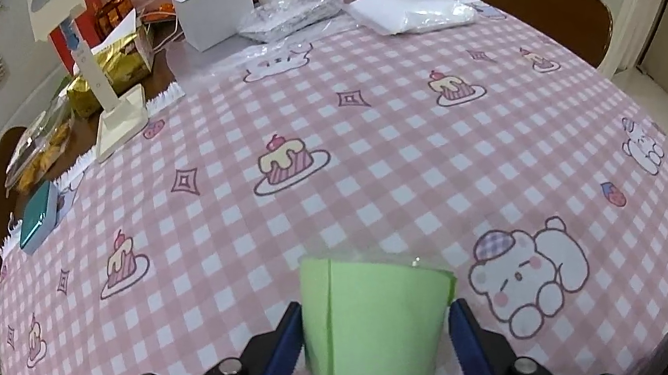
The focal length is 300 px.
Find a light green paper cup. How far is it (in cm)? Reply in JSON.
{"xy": [372, 319], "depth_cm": 9.2}
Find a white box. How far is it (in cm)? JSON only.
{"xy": [211, 10], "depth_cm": 27.0}
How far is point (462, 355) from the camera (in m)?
0.095
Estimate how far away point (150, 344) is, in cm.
13.4
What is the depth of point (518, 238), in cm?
16.5
